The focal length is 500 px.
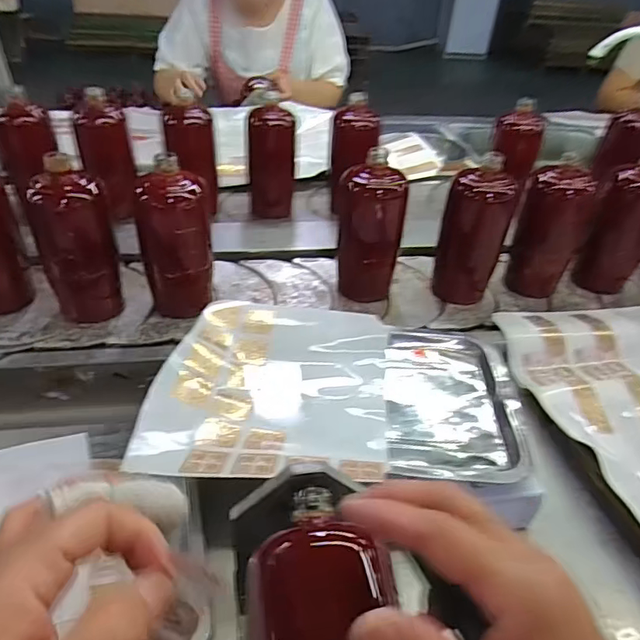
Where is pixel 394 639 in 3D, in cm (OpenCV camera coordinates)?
(2.5, 10.9, 17.1)

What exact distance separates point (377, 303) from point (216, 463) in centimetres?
34.6

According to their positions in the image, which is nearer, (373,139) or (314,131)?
(373,139)

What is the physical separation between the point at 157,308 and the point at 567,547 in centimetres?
50.6

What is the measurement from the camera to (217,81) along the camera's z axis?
1.36 m

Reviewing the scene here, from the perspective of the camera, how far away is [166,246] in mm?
561

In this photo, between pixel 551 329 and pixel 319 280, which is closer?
pixel 551 329

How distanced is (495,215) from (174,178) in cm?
38.0

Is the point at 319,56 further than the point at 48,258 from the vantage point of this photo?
Yes

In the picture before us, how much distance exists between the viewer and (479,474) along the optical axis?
39.8 centimetres

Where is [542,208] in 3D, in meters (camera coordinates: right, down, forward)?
(0.287, -0.144, 0.644)

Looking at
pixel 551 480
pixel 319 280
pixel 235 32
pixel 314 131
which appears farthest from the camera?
pixel 235 32

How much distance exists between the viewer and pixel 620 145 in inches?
36.09

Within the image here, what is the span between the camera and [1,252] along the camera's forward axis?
568mm

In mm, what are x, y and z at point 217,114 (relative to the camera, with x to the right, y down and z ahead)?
(-218, -439, 1066)

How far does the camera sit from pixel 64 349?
0.55 metres

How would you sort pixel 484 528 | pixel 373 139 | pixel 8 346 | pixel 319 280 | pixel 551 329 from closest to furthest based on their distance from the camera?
pixel 484 528
pixel 8 346
pixel 551 329
pixel 319 280
pixel 373 139

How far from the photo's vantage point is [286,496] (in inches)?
12.44

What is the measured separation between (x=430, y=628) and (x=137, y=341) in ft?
1.54

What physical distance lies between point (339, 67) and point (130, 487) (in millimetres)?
1363

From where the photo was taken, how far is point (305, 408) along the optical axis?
1.559 feet

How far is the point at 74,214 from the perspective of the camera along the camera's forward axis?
1.739 feet

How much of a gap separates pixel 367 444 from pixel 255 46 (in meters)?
1.19
